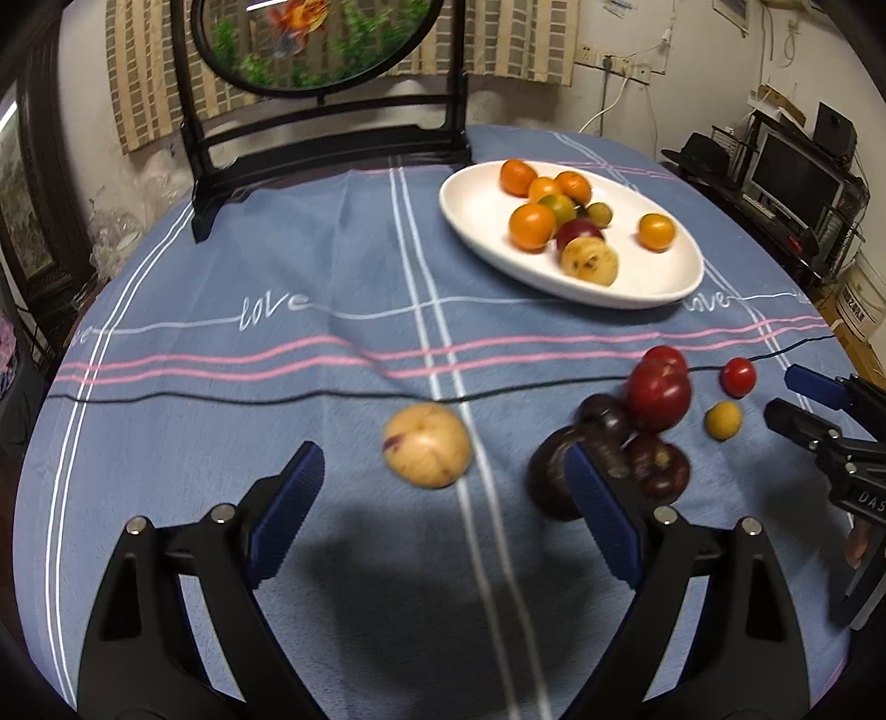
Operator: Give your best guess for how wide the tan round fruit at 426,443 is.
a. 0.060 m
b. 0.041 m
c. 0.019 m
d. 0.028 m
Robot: b
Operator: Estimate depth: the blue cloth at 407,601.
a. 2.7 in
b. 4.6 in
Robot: b
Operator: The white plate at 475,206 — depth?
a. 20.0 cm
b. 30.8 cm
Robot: b
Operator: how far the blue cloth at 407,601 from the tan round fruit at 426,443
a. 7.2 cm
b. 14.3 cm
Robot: a
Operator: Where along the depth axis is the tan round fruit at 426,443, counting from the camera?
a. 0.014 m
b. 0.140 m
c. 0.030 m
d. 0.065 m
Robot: b
